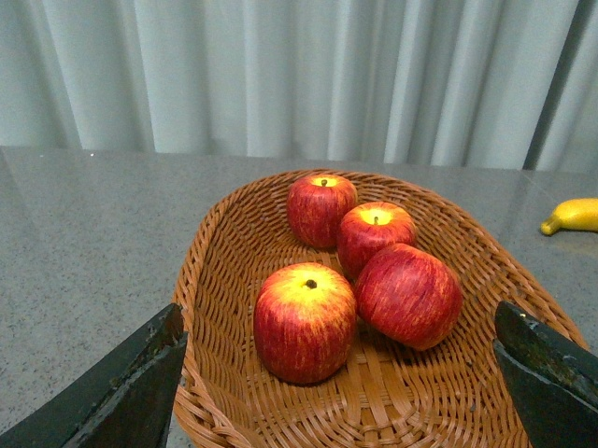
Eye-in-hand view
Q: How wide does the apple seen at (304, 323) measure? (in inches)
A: 2.5 in
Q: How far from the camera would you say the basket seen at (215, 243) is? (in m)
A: 0.299 m
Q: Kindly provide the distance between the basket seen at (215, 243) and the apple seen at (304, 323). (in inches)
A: 4.6 in
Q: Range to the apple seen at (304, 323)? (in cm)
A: 21.7 cm
